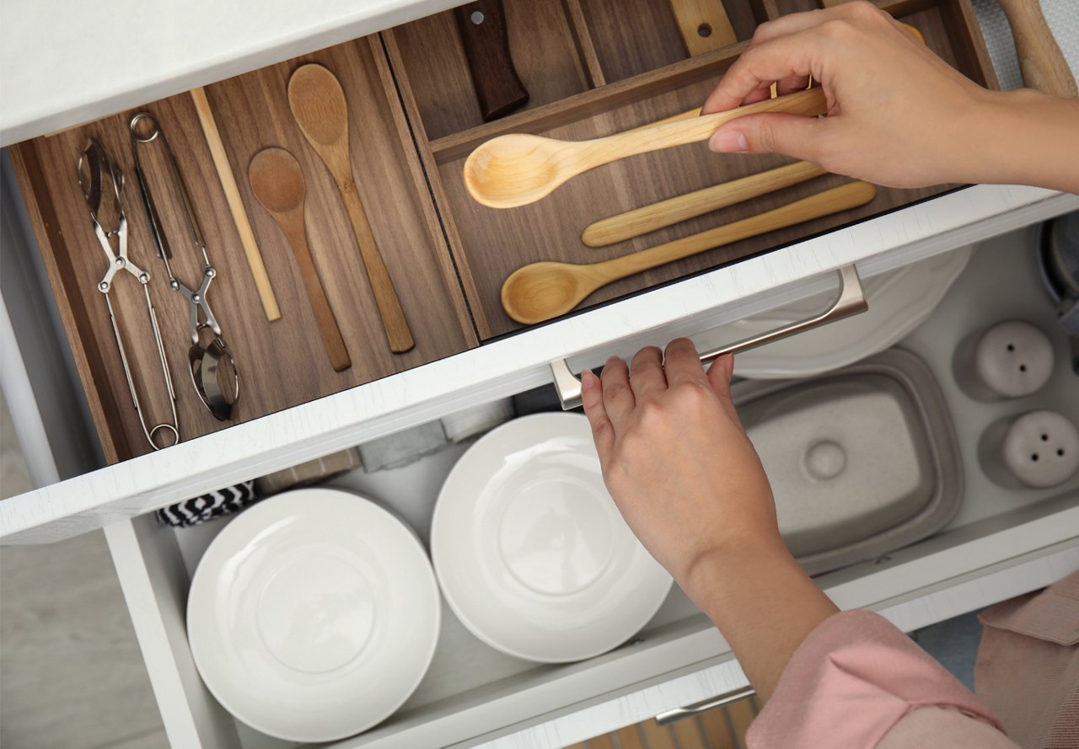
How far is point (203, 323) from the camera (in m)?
0.68
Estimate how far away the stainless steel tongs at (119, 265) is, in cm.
67.3
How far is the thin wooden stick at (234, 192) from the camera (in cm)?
67.9
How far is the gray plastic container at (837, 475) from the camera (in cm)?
86.2
